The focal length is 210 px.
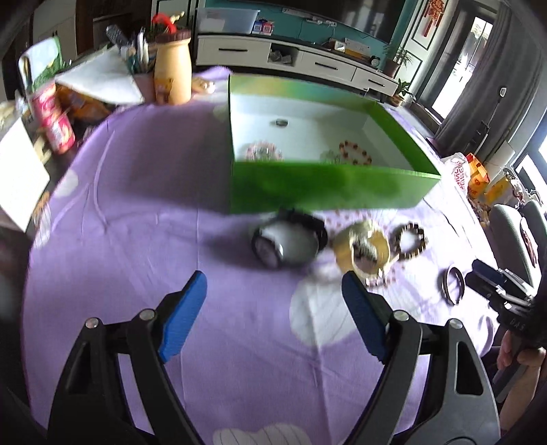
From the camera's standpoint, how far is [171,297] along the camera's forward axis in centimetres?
8.2

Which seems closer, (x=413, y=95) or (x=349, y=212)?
(x=349, y=212)

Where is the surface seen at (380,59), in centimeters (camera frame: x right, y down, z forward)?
(119.6, -175.1, 162.0)

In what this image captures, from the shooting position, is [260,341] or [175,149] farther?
[175,149]

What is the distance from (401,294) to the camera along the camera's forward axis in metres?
0.19

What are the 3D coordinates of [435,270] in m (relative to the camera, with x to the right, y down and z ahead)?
(0.224, 0.075, 0.221)

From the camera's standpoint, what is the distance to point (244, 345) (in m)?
0.14

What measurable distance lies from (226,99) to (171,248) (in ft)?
0.99

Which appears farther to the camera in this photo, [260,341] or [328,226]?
[328,226]

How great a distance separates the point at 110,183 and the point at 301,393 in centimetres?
29.4

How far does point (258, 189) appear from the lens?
180 millimetres

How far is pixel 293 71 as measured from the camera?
1545 millimetres

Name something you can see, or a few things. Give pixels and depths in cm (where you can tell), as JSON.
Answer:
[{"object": "brown bead bracelet", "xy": [410, 240]}, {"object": "green box", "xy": [325, 188], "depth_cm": 19.5}, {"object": "black watch", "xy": [287, 240], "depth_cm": 20.4}, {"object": "pale yellow bangle", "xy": [362, 250]}, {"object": "dark ring bangle", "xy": [455, 284]}, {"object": "yellow vase", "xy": [173, 68], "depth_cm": 25.7}]

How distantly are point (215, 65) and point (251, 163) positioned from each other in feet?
5.98

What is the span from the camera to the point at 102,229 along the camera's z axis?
16.3 centimetres

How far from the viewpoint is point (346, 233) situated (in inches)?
7.31

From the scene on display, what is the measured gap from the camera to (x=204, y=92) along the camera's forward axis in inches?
13.80

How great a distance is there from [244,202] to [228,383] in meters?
0.16
